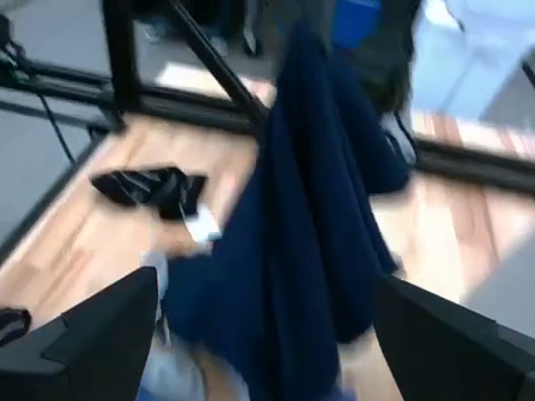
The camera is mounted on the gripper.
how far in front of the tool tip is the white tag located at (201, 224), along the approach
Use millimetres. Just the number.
349
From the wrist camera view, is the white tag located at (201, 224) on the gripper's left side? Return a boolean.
True
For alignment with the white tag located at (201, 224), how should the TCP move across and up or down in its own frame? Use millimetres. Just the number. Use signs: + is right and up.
-45, -118
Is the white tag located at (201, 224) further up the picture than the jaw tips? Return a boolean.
True
